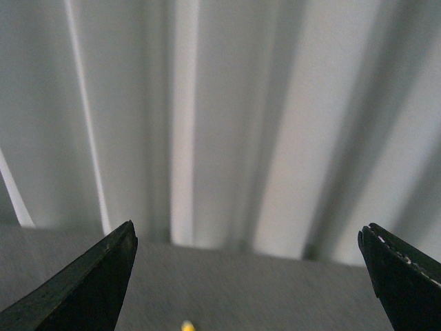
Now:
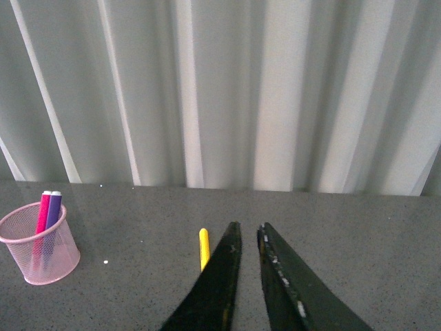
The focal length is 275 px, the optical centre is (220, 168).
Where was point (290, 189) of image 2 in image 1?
[299, 258]
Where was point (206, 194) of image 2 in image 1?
[194, 256]
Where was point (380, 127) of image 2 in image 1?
[416, 191]
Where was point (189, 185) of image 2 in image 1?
[174, 242]
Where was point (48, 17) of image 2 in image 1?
out of view
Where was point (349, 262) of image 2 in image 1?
out of view
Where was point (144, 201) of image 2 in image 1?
hidden
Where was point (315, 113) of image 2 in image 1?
[340, 169]
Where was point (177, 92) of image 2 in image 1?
[168, 129]
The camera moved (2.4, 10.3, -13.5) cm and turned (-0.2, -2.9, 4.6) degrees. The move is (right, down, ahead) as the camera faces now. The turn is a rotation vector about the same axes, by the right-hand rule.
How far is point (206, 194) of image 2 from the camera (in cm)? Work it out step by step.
Match in image 1: (194, 256)
Lens distortion: small
Without the rotation = (194, 256) rotated by (0.2, 2.9, -4.6) degrees = (215, 256)
Shift in y = 256 - 194 = 62 px
Pixels from centre = 256 - 168 = 88 px
Depth = (focal length · move down - pixels from centre · move ahead) / shift = (275 · 10.3 - 88 · (-13.5)) / 62 = (2832.5 - (-1188)) / 62 = 4020.5 / 62 = 64.8 cm
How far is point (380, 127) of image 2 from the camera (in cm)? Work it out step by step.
Match in image 1: (416, 191)
Lens distortion: small
Without the rotation = (416, 191) rotated by (0.2, 2.9, -4.6) degrees = (439, 174)
Shift in x = 439 - 380 = 59 px
Pixels from centre = 439 - 220 = 219 px
Depth = (focal length · move right - pixels from centre · move ahead) / shift = (275 · 2.4 - 219 · (-13.5)) / 59 = (660 - (-2956.5)) / 59 = 3616.5 / 59 = 61.3 cm
